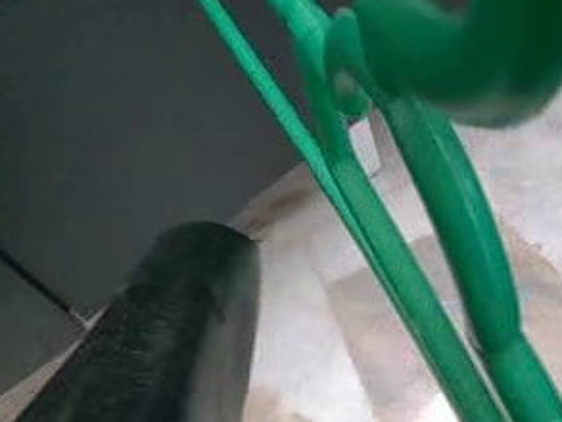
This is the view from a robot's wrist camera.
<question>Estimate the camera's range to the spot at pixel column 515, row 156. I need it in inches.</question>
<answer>About 37.1 inches.</answer>
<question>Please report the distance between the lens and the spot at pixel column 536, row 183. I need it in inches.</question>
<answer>About 36.0 inches from the camera.</answer>
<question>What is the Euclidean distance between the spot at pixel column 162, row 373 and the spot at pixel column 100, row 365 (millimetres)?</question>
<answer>Around 5 millimetres.</answer>
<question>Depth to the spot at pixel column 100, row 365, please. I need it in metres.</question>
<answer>Looks like 0.067 metres.</answer>
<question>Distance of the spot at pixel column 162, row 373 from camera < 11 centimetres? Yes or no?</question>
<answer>yes</answer>
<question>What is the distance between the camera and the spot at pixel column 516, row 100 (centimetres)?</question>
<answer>6.6 centimetres, roughly.</answer>
